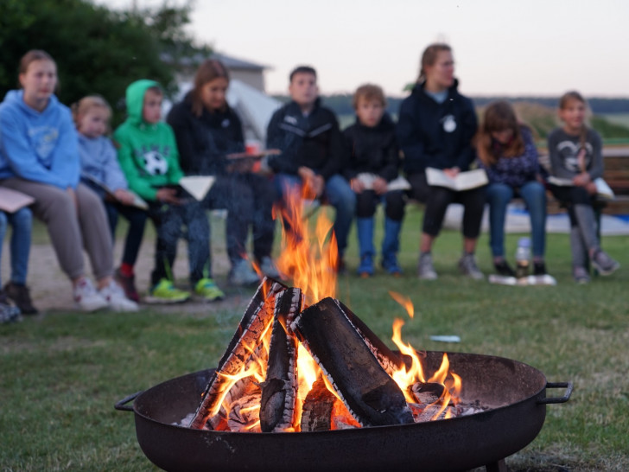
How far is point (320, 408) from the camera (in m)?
2.33
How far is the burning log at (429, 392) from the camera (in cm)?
257.0
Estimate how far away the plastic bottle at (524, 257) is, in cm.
725.0
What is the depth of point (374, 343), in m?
2.60
